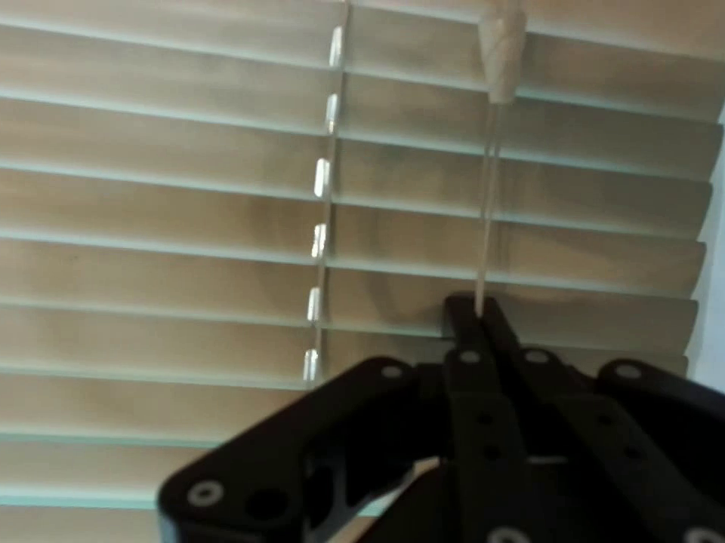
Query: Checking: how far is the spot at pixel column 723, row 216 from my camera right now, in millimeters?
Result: Approximately 176 millimetres.
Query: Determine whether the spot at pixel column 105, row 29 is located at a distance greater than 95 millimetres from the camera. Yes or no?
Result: Yes.
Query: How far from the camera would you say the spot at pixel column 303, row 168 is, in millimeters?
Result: Approximately 159 millimetres.
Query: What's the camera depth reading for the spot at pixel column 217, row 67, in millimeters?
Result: Approximately 153 millimetres.
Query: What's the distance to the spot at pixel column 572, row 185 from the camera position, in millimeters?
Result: Approximately 169 millimetres.
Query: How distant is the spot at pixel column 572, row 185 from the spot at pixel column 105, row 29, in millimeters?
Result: Approximately 140 millimetres.
